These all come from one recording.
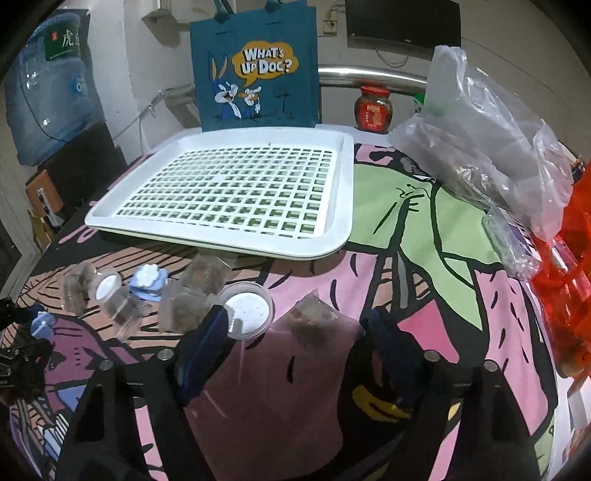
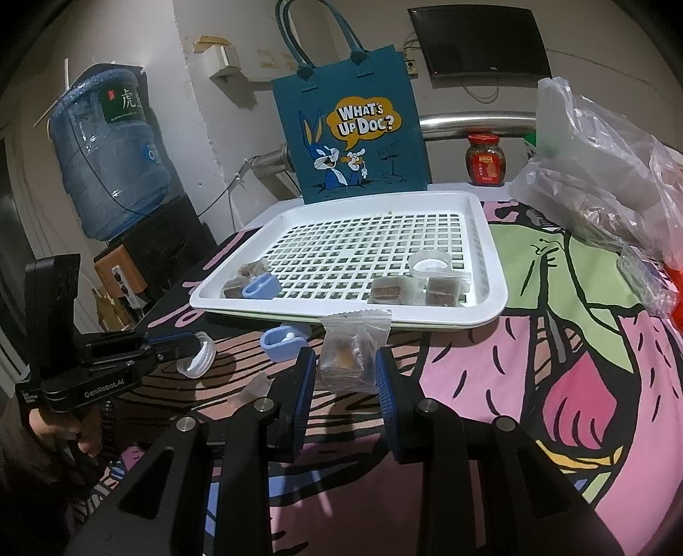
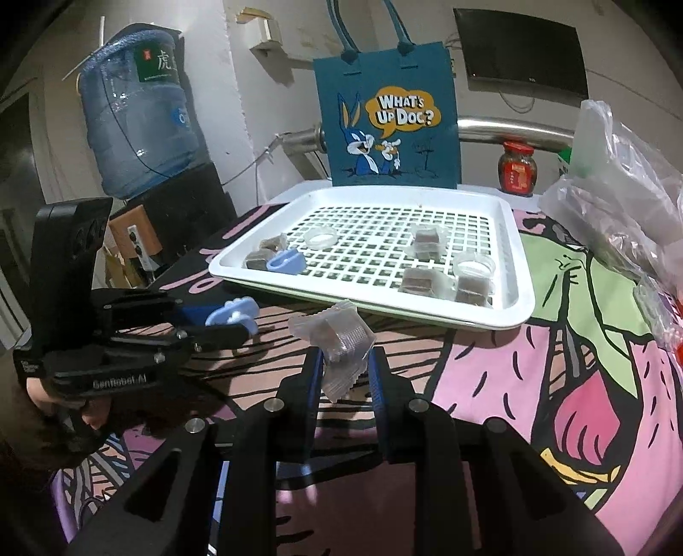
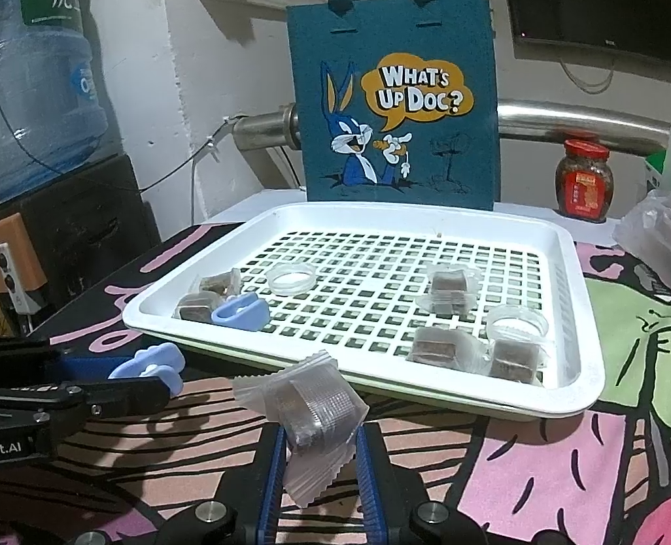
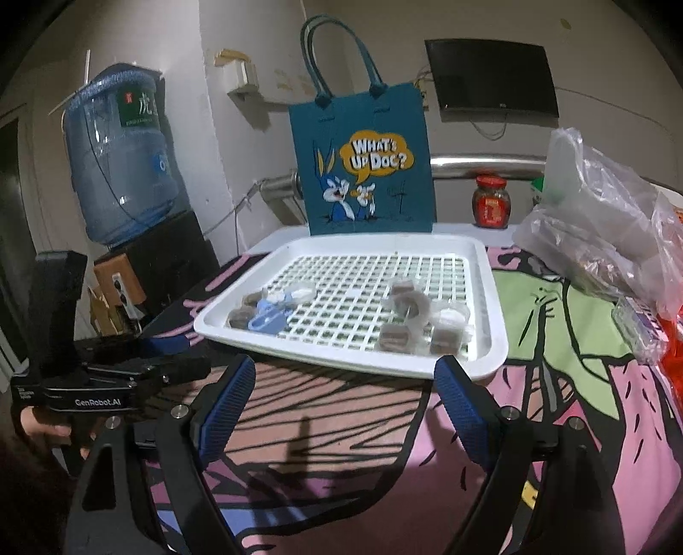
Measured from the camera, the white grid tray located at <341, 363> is 19 cm away.
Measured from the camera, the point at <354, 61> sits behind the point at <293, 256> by 75 cm.
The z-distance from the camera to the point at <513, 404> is 15 cm.
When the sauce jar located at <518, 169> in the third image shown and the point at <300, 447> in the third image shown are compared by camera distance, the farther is the sauce jar located at <518, 169> in the third image shown.
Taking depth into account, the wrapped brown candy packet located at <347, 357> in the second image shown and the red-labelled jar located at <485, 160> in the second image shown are 47 cm apart.
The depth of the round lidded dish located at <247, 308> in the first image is 15 cm.
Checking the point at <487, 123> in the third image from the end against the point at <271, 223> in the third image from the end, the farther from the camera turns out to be the point at <487, 123> in the third image from the end.
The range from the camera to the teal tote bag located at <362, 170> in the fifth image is 47 cm.
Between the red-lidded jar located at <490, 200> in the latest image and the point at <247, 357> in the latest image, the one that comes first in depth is the point at <247, 357> in the latest image.
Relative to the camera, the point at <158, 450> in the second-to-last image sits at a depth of 19 cm.
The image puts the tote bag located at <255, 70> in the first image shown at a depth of 35 cm.
